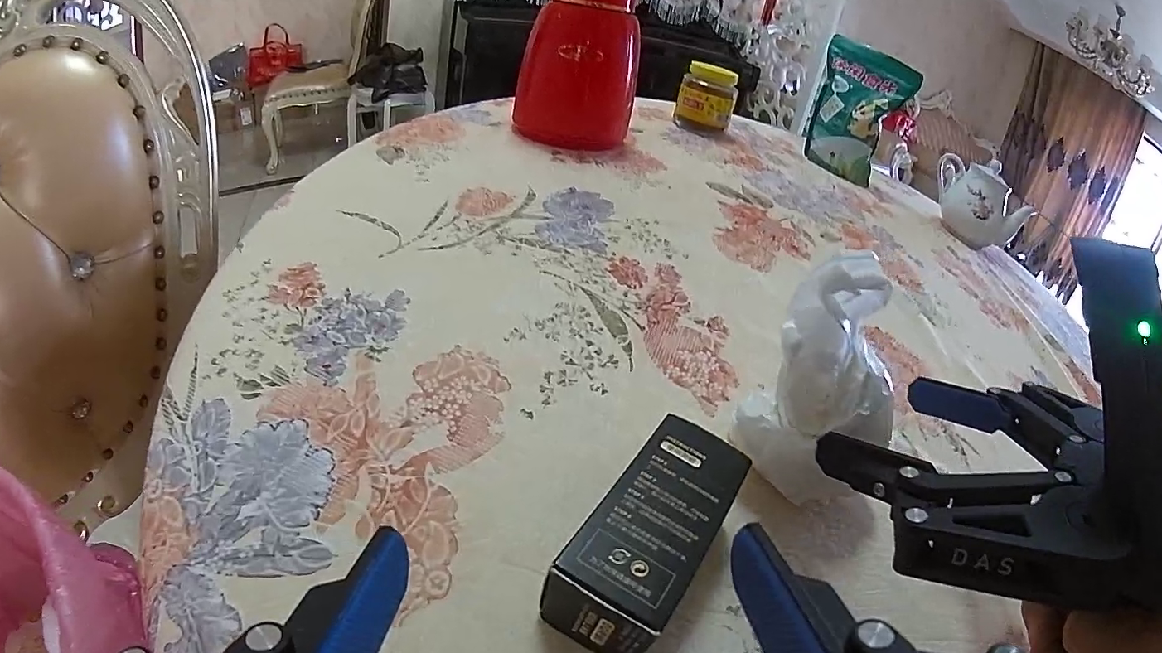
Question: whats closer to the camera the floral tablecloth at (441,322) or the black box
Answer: the black box

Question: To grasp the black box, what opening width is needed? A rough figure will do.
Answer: 38 mm

